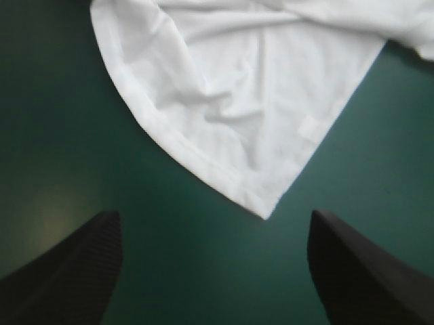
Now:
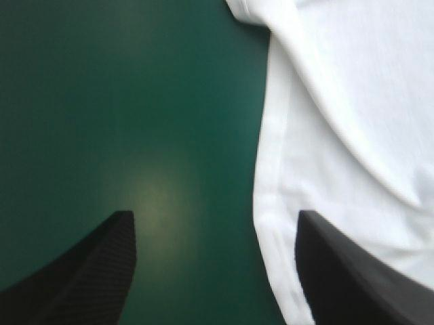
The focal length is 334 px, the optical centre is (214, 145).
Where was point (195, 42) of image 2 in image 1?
out of view
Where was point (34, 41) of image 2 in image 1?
out of view
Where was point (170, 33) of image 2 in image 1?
out of view
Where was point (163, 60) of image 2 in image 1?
out of view
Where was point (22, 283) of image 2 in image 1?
on the gripper
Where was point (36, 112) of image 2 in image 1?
out of view
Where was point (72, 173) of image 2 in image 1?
out of view
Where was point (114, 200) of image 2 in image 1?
[17, 140]
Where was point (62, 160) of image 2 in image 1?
out of view
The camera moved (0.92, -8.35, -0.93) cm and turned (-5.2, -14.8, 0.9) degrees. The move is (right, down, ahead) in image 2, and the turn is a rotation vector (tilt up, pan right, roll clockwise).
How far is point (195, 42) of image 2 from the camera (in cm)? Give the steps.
In image 1: out of view, so can't triangulate
Estimated depth ~ 31.8 cm
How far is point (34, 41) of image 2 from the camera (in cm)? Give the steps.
In image 1: out of view, so can't triangulate
Estimated depth ~ 36.1 cm
